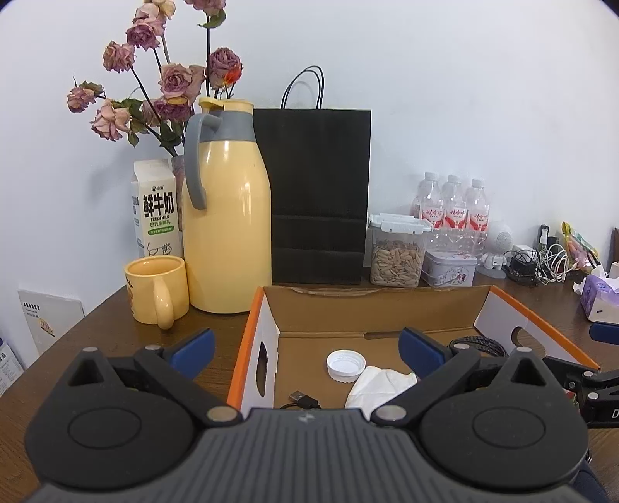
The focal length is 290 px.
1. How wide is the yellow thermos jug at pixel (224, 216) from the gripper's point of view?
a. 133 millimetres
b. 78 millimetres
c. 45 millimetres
a
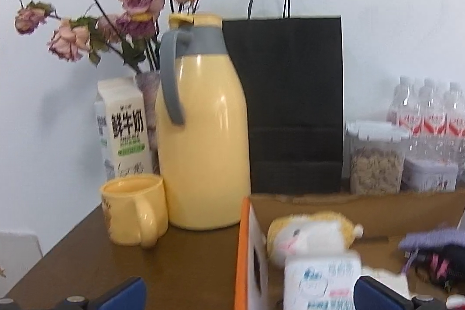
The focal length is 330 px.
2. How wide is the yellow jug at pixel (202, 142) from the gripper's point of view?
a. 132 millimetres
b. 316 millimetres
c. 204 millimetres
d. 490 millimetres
a
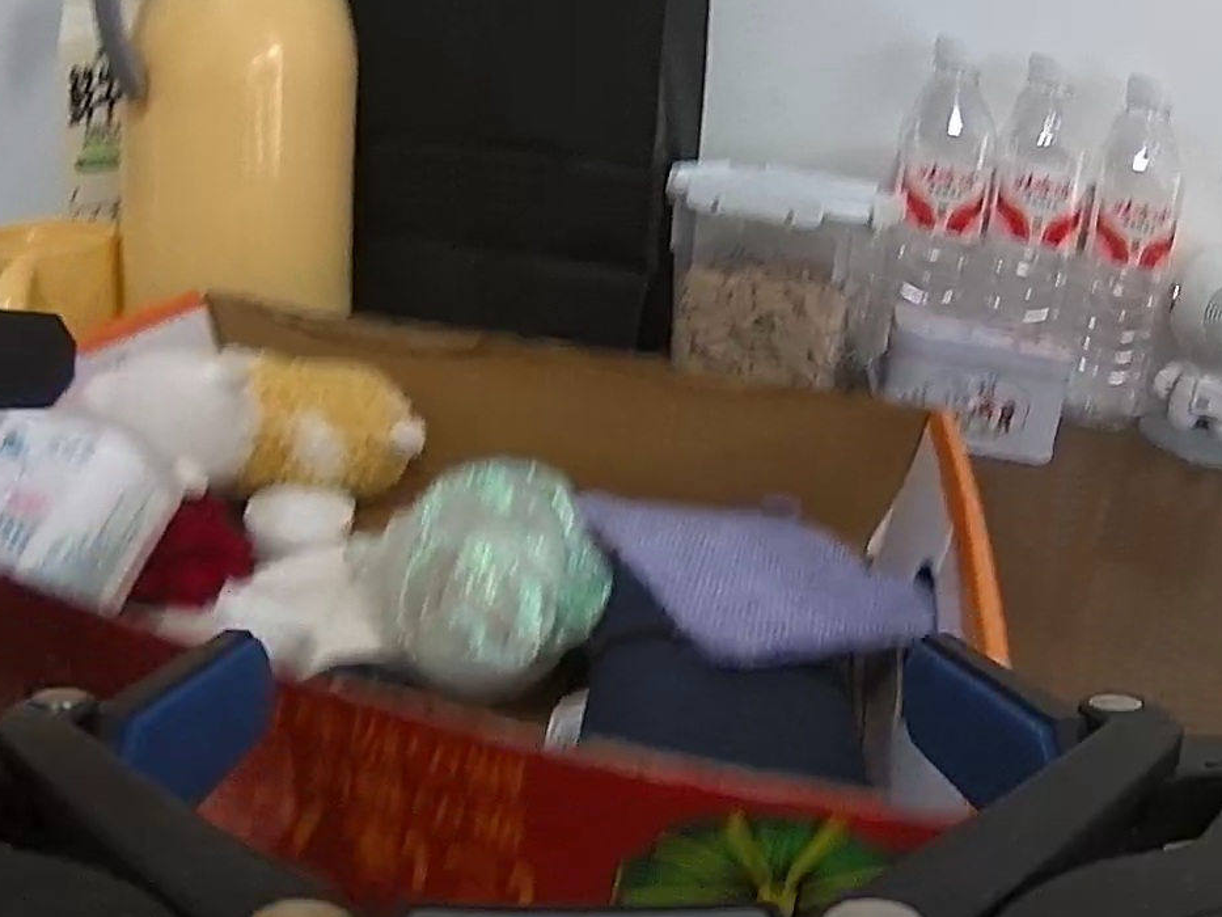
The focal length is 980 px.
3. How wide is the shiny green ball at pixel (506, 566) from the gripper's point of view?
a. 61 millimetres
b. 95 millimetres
a
